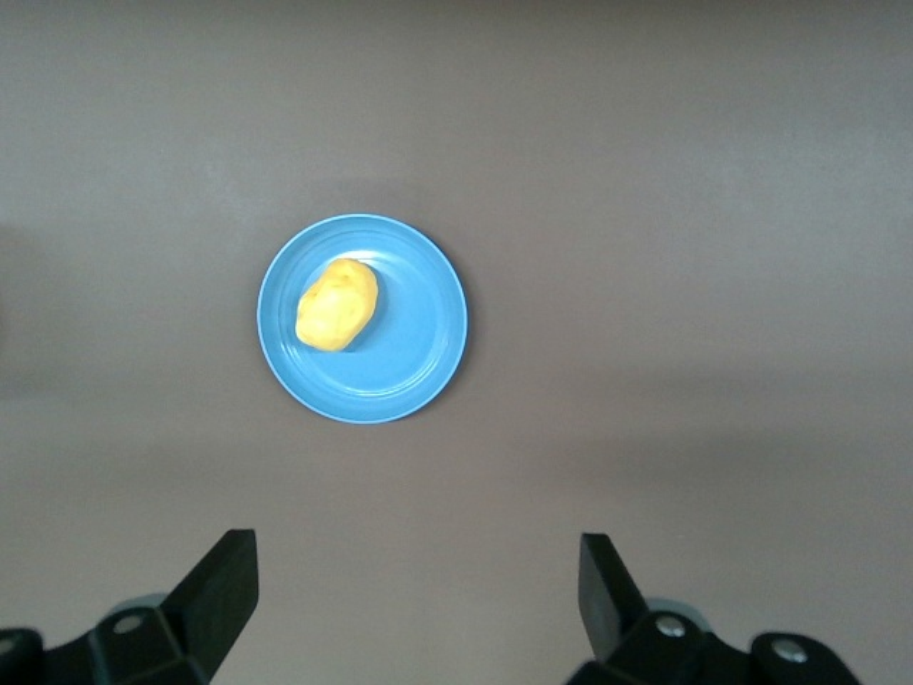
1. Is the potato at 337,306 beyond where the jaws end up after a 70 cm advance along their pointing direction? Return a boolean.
false
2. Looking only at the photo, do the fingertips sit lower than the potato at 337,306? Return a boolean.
True.
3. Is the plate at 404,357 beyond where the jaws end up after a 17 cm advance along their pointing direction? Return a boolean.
true
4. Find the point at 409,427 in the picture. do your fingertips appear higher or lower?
The fingertips are lower in the picture.
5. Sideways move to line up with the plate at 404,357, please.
1.6 in left, approximately.
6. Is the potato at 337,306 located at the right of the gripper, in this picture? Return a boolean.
false
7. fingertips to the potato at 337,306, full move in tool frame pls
It's 3.7 in left, 2.2 in up and 13.1 in forward.
